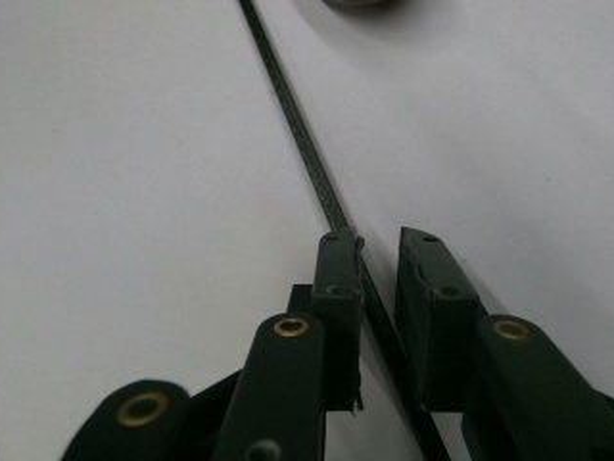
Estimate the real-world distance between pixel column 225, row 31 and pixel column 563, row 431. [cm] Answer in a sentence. The estimated distance from pixel column 563, row 431 to pixel column 225, row 31 is 15.4cm.
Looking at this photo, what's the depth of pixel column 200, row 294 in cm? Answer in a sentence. The photo places pixel column 200, row 294 at a depth of 12.2cm.
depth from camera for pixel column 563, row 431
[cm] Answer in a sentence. The scene depth at pixel column 563, row 431 is 4.7cm.
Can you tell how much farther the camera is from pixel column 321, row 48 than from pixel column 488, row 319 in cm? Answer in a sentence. Along the depth axis, pixel column 321, row 48 lies beyond pixel column 488, row 319 by 7.4cm.
